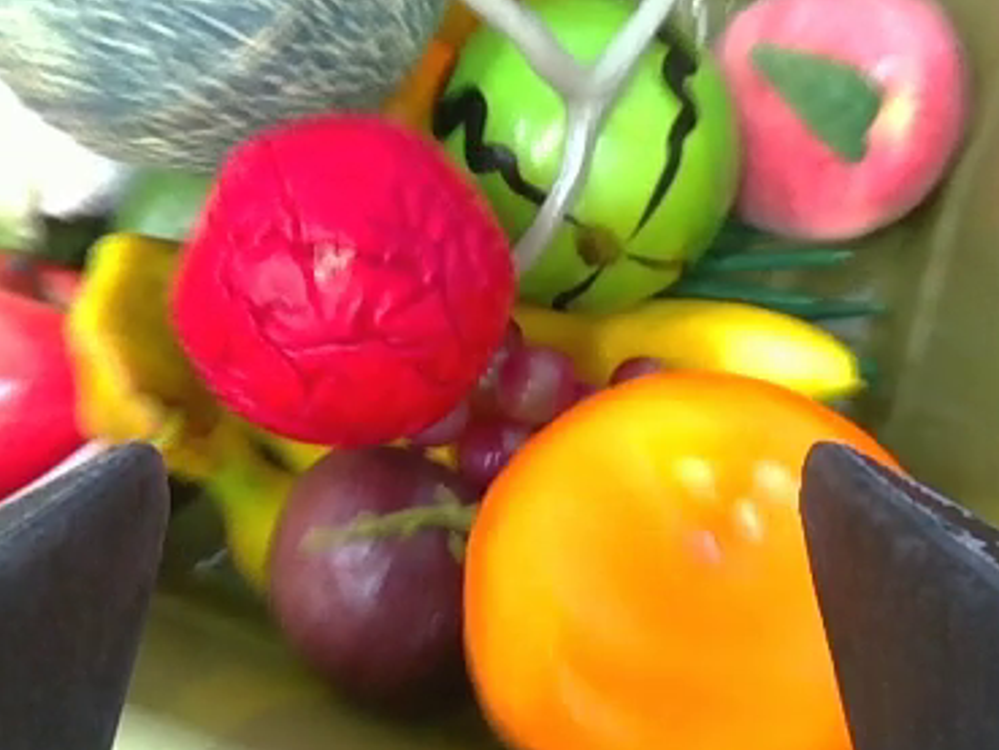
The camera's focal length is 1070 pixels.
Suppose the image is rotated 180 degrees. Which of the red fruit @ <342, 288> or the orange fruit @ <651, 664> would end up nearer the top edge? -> the orange fruit
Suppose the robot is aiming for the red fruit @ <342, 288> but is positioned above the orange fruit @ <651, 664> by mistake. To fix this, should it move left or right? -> left
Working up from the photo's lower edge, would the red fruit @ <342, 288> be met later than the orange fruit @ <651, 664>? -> yes
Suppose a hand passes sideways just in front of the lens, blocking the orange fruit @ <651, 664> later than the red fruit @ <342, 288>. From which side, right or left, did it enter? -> left
